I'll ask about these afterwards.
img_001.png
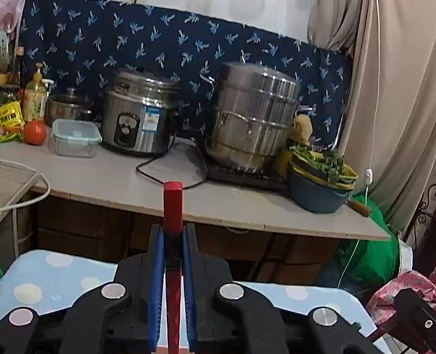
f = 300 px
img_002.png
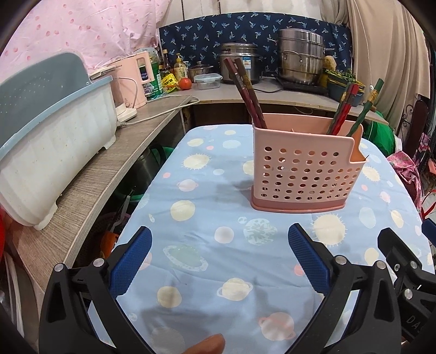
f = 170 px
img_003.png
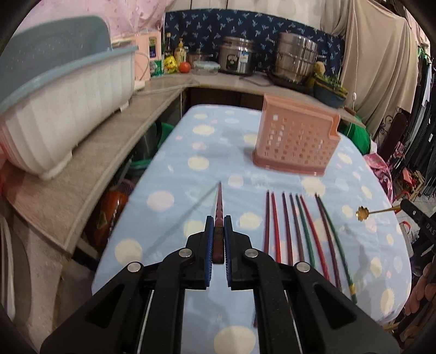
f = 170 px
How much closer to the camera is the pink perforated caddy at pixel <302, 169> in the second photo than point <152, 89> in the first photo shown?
26.6 inches
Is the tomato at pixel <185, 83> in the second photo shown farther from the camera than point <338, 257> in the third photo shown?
Yep
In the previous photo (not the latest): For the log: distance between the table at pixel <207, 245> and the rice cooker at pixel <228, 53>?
About 37.6 inches
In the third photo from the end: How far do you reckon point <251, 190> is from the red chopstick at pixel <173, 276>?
About 33.3 inches
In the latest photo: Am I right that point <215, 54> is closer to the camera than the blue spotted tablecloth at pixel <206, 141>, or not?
Nope
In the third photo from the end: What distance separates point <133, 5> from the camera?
About 39.2 inches
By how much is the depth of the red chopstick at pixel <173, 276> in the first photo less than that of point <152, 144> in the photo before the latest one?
20.0 inches
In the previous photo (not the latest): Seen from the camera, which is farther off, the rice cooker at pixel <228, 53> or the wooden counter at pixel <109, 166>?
The rice cooker
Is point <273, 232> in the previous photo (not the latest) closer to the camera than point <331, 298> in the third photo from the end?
Yep
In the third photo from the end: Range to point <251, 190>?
About 37.6 inches
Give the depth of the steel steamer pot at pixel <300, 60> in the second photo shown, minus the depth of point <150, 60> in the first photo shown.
-18.3 inches
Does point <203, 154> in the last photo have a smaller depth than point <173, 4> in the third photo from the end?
Yep
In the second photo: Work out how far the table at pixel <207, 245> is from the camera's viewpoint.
About 9.3 inches
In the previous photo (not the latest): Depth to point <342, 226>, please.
About 8.6 inches
